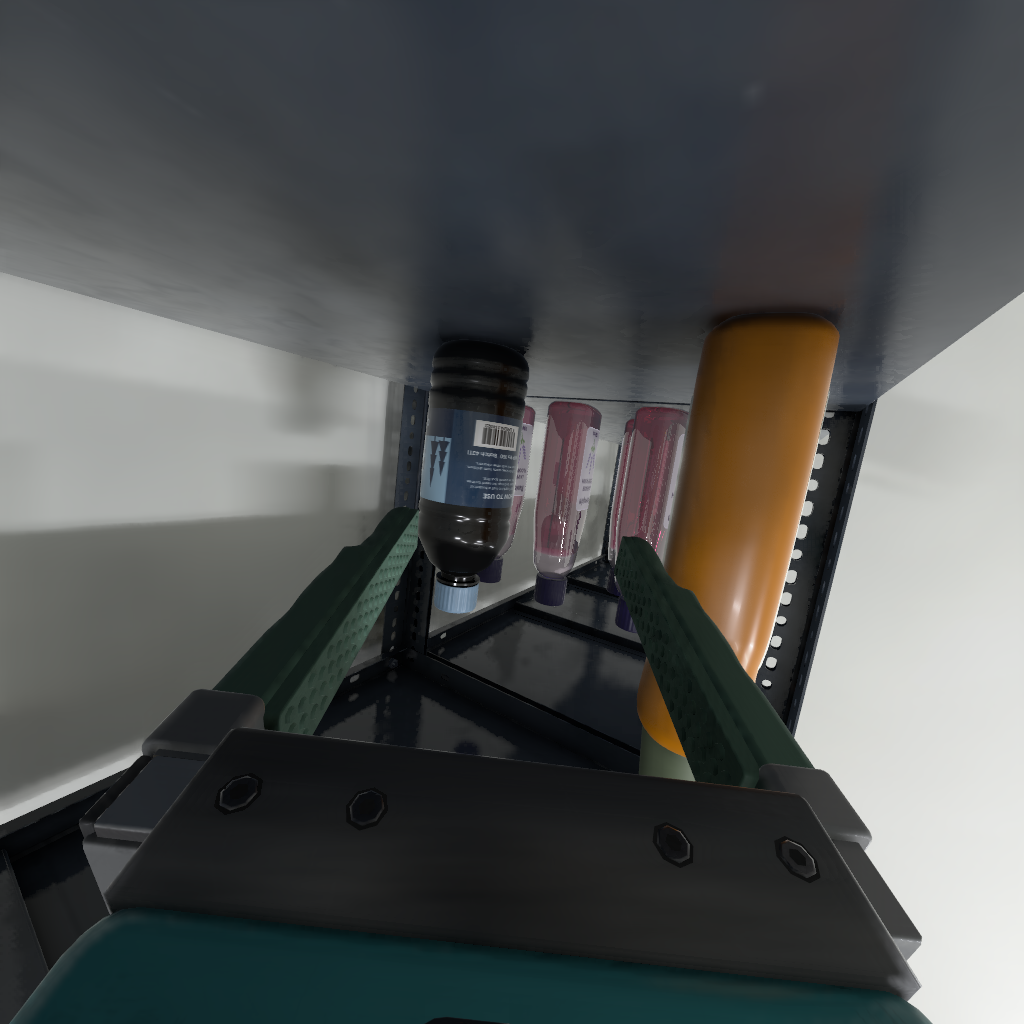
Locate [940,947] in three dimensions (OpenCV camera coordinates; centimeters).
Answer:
(111.1, 113.0, 107.5)

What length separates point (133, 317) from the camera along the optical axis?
0.324m

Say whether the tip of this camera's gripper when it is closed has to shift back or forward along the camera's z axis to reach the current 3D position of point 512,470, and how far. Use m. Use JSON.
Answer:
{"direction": "forward", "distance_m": 0.110}

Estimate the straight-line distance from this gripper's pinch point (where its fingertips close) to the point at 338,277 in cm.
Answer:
13.9

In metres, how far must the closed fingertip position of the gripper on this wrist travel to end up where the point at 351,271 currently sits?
0.132

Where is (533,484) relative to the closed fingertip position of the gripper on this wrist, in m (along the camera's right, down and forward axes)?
(0.047, -0.075, 0.779)

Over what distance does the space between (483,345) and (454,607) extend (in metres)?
0.174

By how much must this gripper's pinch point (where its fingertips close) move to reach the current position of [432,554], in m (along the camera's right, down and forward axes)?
(-0.056, 0.017, 0.113)

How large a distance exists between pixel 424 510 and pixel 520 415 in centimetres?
9.0

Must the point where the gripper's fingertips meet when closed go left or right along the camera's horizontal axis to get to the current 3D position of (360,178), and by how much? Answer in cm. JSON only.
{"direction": "left", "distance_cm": 4.2}

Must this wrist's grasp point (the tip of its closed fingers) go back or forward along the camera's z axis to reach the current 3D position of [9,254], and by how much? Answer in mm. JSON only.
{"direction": "forward", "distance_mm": 40}

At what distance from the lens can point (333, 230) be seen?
139 millimetres

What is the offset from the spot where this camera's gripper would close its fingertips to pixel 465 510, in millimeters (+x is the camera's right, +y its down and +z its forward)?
(-32, -13, 96)

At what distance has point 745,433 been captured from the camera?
16.0cm

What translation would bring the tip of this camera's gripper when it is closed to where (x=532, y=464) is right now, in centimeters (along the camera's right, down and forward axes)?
(4.3, -11.8, 75.8)

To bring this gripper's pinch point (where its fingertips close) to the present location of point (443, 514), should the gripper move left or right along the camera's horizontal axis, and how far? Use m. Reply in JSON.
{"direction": "left", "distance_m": 0.046}

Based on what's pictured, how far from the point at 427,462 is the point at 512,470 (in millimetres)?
56

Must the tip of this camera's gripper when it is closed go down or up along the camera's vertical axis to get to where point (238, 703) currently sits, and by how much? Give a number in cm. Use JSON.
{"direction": "down", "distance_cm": 2.0}

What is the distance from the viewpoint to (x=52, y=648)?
31.9 centimetres

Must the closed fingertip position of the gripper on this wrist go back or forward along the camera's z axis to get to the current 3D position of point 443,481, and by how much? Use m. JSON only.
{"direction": "forward", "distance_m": 0.096}
